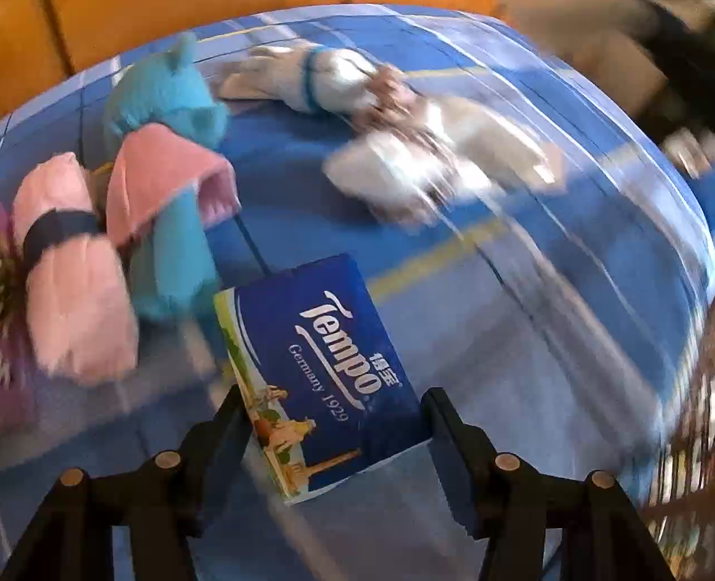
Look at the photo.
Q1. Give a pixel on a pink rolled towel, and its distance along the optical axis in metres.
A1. (70, 268), 0.088 m

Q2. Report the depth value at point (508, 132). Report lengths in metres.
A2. 0.167 m.

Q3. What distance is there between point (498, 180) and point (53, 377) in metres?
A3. 0.246 m.

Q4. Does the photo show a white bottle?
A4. No.

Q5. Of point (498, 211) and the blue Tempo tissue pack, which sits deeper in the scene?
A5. Point (498, 211).

